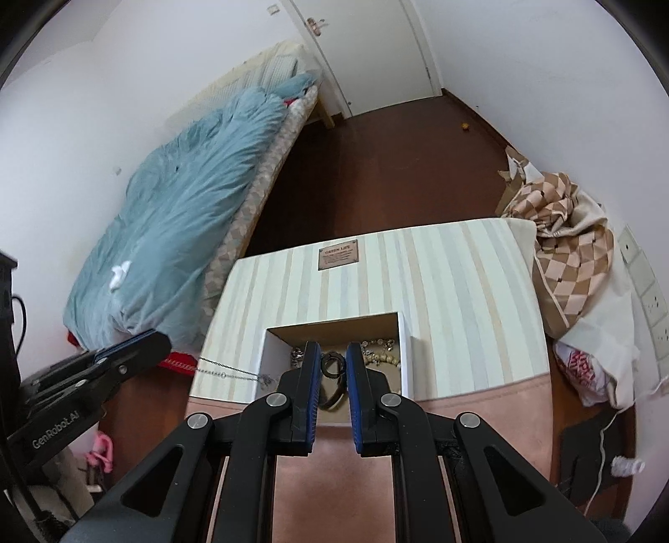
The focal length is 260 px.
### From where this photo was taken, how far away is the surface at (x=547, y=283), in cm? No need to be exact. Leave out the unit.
49

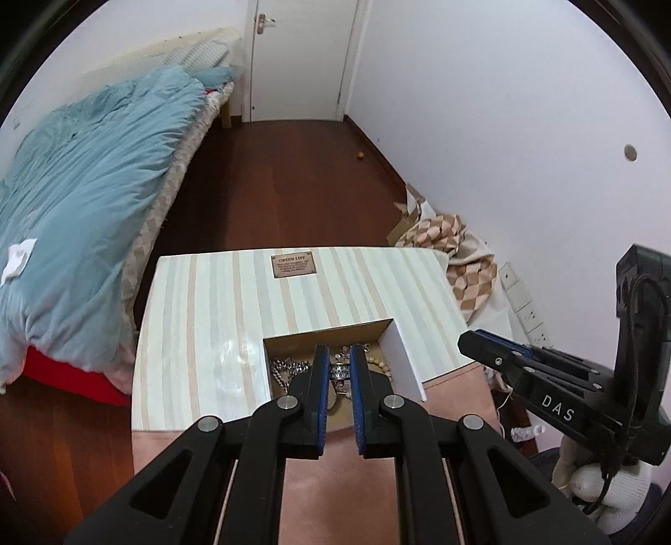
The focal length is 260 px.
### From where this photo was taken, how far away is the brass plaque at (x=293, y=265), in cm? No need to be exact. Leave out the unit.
45

